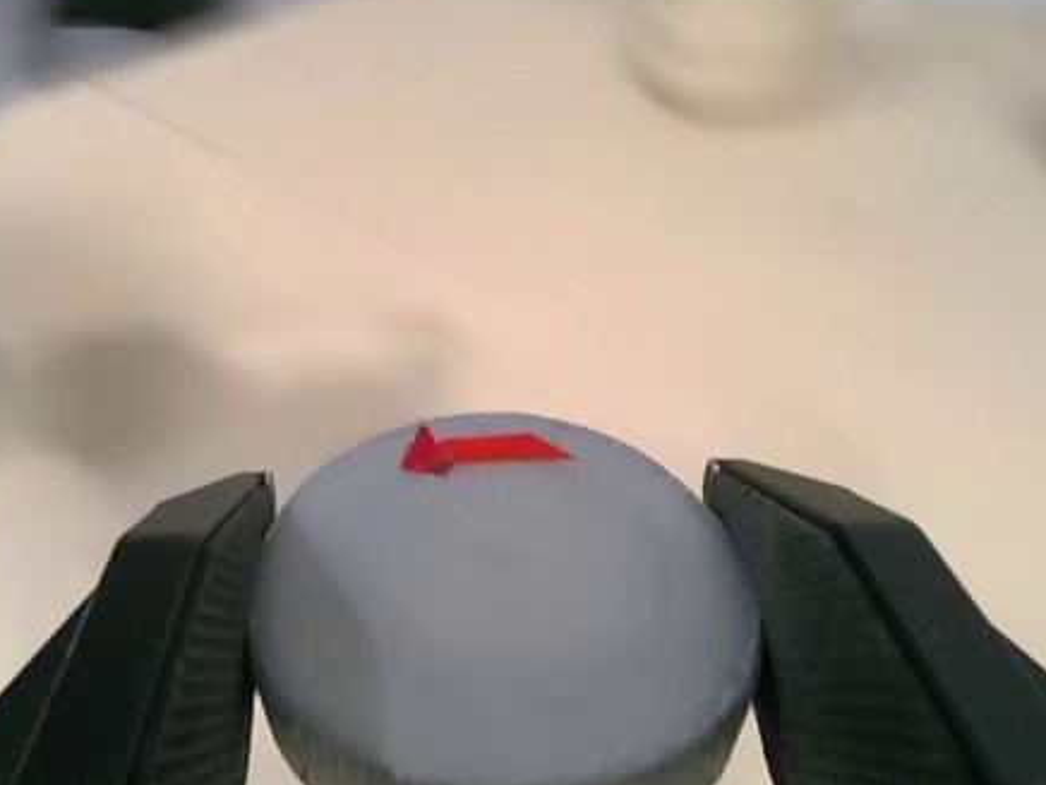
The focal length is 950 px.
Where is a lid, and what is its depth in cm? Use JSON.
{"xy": [502, 656], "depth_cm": 7.8}
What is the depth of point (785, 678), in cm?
8.0
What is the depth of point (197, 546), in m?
0.07
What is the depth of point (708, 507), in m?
0.10
